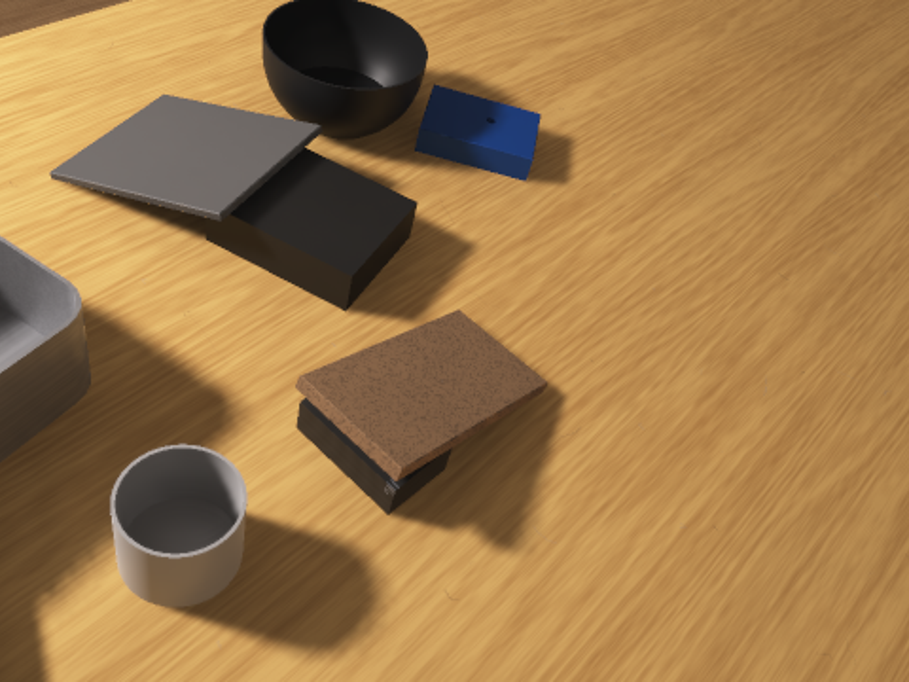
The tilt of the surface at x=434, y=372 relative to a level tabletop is 15 degrees.
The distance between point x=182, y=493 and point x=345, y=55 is 28 cm.
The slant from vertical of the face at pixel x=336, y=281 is 1 degree.
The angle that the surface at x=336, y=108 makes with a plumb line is 8 degrees.
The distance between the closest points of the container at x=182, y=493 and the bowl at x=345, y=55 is 21 cm.
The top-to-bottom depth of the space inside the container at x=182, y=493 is 3 cm.
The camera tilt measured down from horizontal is 47 degrees.
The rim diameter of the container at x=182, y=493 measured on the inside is 4 cm.
